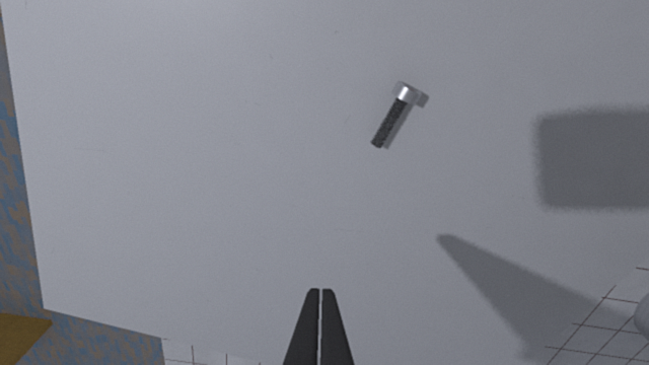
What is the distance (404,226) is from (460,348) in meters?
0.154

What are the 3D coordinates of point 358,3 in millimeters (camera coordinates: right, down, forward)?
(17, -92, 159)

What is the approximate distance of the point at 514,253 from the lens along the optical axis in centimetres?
23.2

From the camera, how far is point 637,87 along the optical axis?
17.2 centimetres

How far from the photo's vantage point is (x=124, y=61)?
0.178 meters

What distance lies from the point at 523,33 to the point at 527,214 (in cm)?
11.9

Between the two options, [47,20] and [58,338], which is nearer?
[47,20]

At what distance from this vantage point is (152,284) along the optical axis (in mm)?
265

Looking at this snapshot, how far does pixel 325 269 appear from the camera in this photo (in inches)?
9.76

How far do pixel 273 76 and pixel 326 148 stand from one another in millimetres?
54

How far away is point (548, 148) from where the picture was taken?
0.192 meters

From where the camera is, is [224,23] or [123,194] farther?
[123,194]

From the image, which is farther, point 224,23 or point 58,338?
point 58,338

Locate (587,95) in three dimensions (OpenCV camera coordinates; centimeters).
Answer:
(14.9, -4.9, 17.6)

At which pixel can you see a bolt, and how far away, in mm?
(394,113), 175 mm

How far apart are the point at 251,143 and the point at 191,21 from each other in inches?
2.91

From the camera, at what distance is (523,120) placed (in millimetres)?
184

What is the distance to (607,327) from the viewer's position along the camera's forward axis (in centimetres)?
26.6
